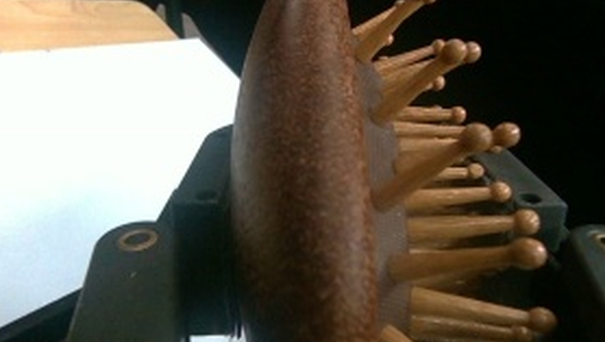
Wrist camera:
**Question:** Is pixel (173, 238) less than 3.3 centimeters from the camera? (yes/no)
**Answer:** No

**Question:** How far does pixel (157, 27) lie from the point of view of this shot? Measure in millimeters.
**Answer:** 561 millimeters

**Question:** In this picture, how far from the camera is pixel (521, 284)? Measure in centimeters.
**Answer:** 8.1 centimeters

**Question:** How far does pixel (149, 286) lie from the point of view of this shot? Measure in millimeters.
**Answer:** 64 millimeters

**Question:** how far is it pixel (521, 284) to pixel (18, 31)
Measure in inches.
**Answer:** 18.7 inches

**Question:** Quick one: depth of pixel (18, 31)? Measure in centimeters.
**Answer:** 42.2 centimeters

